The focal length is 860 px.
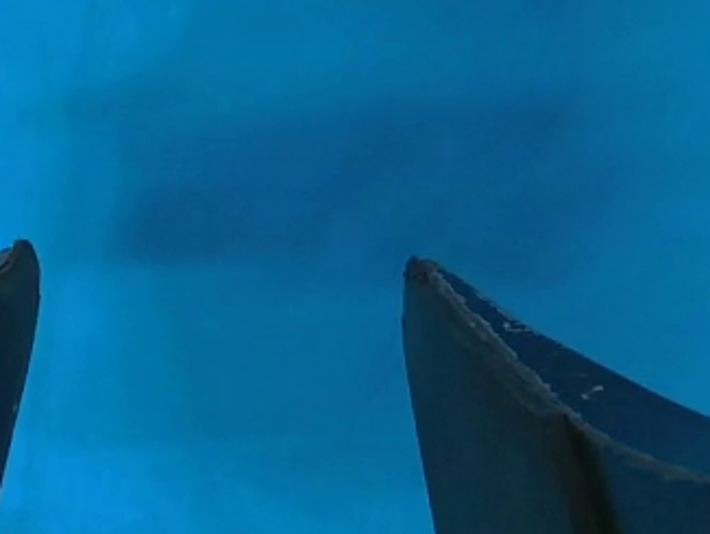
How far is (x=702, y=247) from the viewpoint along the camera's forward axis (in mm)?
198

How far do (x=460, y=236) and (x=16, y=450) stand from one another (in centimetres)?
11.6

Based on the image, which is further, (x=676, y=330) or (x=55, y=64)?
(x=676, y=330)

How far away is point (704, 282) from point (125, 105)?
0.133 metres

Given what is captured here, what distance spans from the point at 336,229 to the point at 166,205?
37 mm

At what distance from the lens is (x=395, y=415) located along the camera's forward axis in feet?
0.678

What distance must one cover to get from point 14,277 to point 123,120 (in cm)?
5.5

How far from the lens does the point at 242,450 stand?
20.7 cm

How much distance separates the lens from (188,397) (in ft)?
0.656

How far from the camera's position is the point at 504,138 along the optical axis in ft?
0.603

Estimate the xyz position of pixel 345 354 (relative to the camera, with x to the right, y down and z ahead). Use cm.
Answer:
(-0.3, 2.0, 19.9)

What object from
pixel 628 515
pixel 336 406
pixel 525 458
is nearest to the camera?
pixel 628 515

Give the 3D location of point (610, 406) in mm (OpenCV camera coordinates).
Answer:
(25, 13, 89)

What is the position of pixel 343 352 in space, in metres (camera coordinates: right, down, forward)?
(-0.003, 0.019, 0.199)

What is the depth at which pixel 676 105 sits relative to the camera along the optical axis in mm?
185

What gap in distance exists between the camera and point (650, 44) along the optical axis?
179 mm

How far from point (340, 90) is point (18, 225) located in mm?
76

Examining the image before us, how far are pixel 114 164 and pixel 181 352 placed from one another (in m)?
0.046

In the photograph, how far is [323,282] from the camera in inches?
7.57

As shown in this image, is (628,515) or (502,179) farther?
(502,179)

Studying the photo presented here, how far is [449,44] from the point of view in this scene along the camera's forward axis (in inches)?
6.89

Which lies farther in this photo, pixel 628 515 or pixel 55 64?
pixel 55 64

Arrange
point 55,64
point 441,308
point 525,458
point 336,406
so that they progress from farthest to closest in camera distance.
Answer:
1. point 336,406
2. point 55,64
3. point 441,308
4. point 525,458
